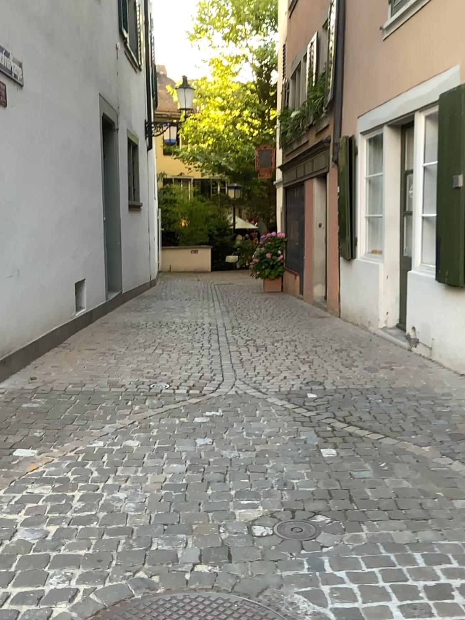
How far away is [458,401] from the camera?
4473 mm

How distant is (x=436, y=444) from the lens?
3.63 meters

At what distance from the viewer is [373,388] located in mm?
4876

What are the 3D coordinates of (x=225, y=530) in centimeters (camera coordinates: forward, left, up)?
(268, 3, -86)

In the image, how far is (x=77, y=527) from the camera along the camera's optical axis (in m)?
2.70

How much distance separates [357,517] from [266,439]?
108 cm

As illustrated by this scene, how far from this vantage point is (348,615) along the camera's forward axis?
210 cm

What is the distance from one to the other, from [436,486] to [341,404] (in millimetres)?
1422

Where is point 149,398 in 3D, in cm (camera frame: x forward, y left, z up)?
(469, 57, -61)

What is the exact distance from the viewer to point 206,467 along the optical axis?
3359 millimetres

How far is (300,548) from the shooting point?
8.27ft

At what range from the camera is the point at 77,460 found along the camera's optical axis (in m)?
3.44

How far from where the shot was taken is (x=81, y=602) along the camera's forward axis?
7.17 ft

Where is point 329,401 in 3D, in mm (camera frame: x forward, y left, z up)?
(4565, -657, -617)
